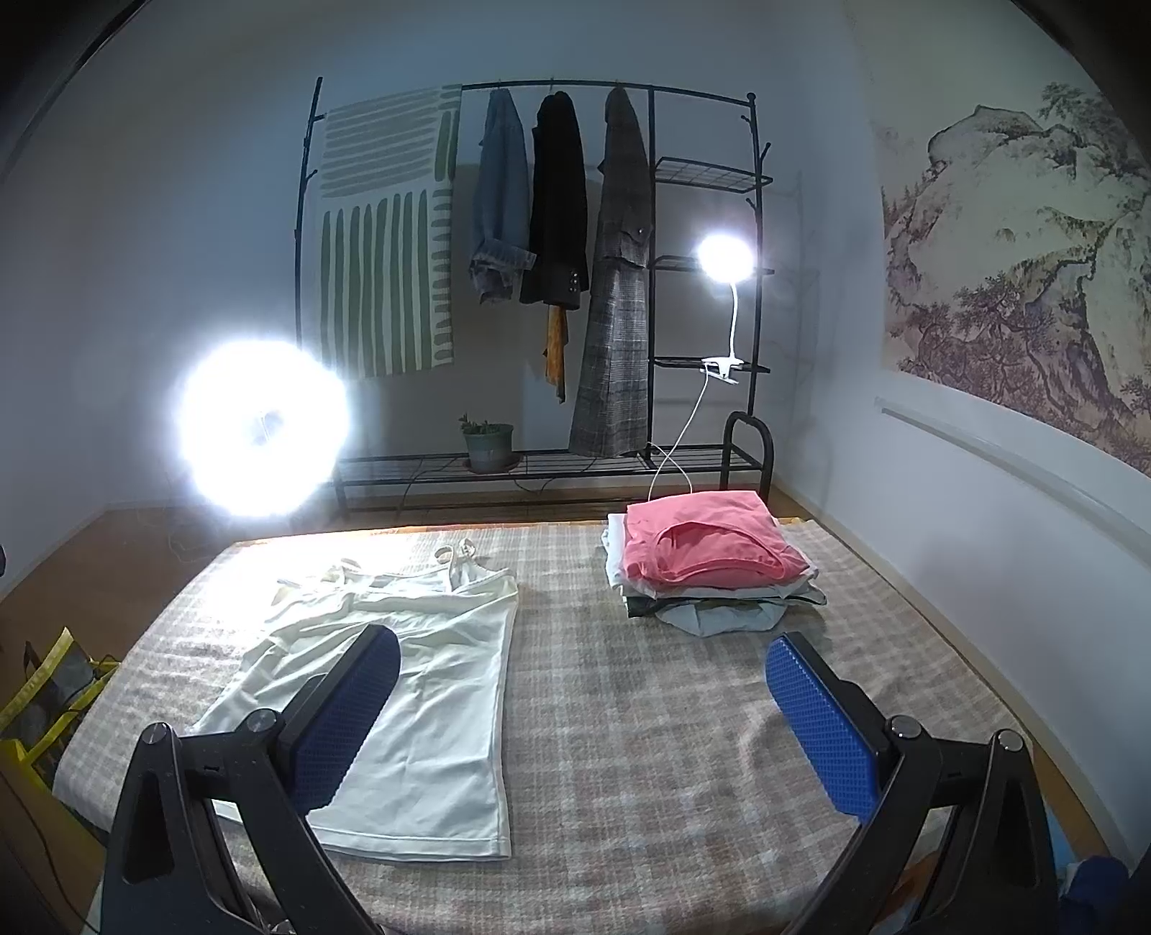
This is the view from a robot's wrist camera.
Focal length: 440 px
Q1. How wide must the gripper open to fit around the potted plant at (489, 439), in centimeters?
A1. About 13.7 cm

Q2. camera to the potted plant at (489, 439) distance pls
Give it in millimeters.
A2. About 1262 mm

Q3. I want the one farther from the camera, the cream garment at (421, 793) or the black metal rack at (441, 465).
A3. The black metal rack

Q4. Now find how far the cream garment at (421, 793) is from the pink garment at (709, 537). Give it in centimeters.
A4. About 45.5 cm

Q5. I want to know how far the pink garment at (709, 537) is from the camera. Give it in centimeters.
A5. About 57.0 cm

